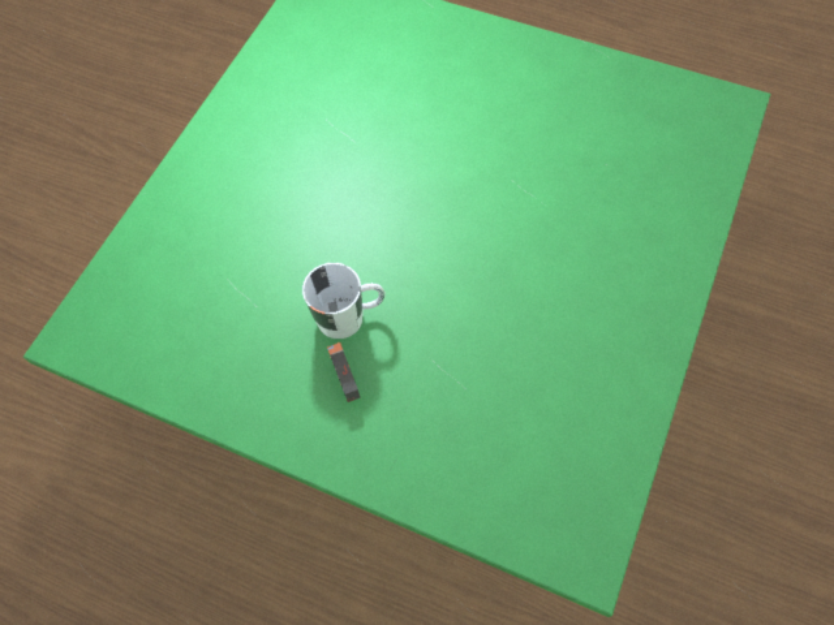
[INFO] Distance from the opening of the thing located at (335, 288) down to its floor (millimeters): 99
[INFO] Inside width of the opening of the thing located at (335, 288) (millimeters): 83
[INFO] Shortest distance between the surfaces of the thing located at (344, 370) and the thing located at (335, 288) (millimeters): 19
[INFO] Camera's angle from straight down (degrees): 27
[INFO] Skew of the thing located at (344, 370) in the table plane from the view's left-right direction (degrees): 68
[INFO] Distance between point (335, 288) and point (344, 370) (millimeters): 146
